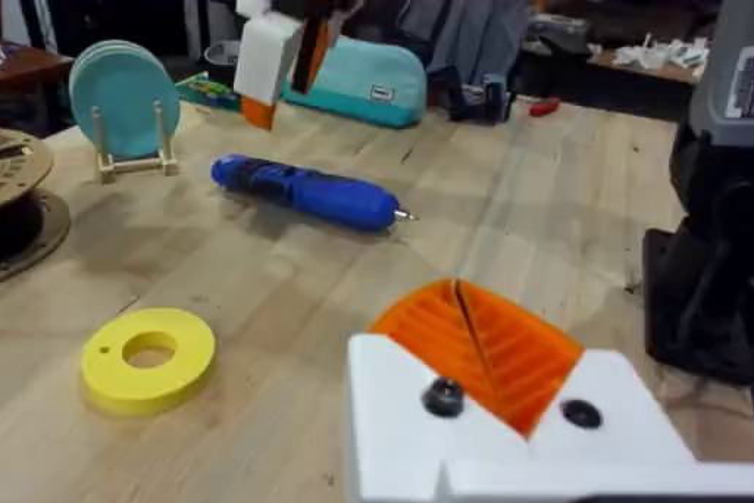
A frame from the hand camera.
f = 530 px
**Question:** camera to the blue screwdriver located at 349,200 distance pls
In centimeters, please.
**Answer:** Its depth is about 51.3 cm.

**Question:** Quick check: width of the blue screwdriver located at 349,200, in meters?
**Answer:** Looks like 0.041 m.

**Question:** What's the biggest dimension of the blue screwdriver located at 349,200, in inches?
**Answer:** I'd guess 8.7 in.

